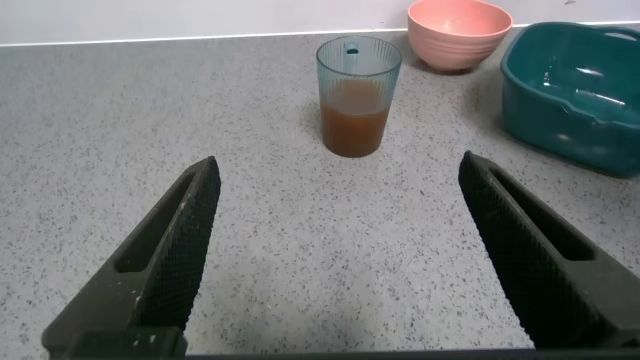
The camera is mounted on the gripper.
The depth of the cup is 36 centimetres.
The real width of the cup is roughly 7 centimetres.
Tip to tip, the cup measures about 13 centimetres.
